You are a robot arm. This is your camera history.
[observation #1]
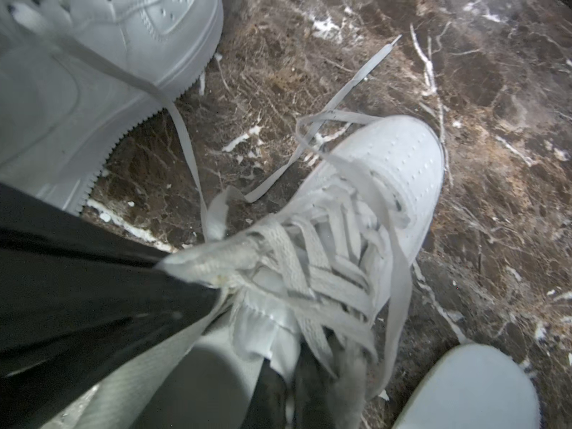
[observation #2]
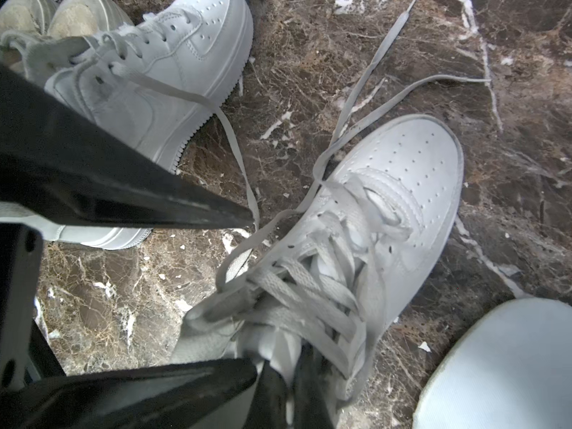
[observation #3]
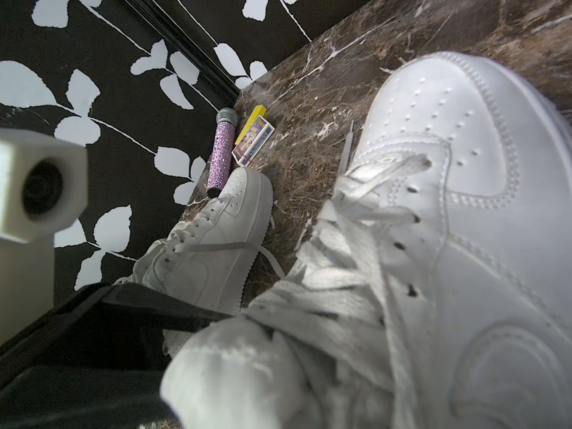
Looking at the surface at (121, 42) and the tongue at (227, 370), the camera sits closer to the tongue at (227, 370).
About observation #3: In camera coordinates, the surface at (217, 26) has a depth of 0.561m.
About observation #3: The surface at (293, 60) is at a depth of 0.507m.
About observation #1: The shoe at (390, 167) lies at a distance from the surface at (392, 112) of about 0.112m.
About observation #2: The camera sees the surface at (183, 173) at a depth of 0.256m.
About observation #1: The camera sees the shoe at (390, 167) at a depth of 0.150m.
